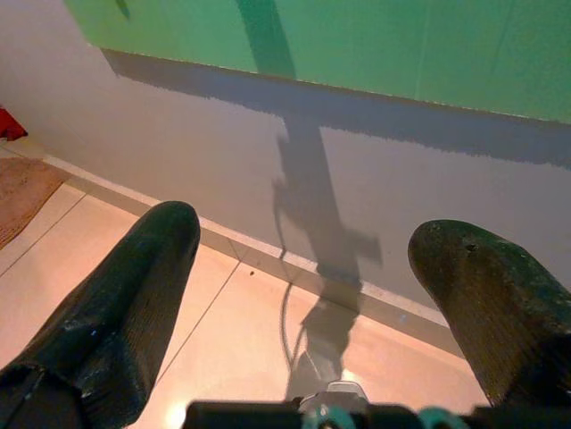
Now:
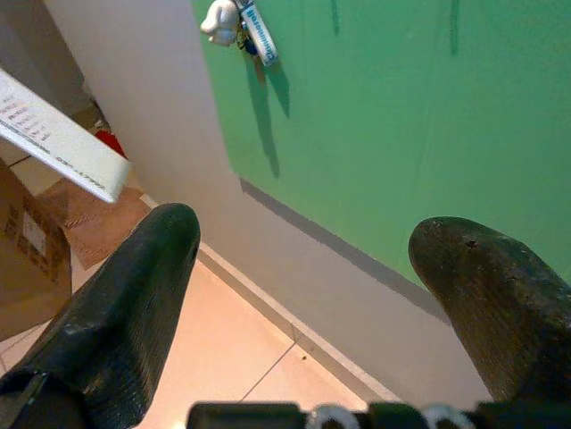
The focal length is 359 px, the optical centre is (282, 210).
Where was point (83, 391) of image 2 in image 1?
on the gripper
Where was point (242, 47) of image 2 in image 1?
out of view
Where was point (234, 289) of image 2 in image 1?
hidden
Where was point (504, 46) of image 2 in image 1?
out of view
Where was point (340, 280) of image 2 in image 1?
[243, 141]
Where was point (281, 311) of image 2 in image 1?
[215, 229]
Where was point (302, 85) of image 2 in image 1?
out of view
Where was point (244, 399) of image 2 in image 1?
[195, 328]
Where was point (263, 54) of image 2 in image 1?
out of view
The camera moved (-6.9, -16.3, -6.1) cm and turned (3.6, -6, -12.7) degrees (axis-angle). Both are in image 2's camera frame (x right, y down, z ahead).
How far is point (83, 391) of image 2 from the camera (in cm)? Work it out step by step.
Same point in image 1: it moves with the camera, so can't triangulate
Estimated depth ≈ 5.5 cm
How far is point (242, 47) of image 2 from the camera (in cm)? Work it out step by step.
Same point in image 1: out of view, so can't triangulate
Estimated depth ≈ 34.8 cm
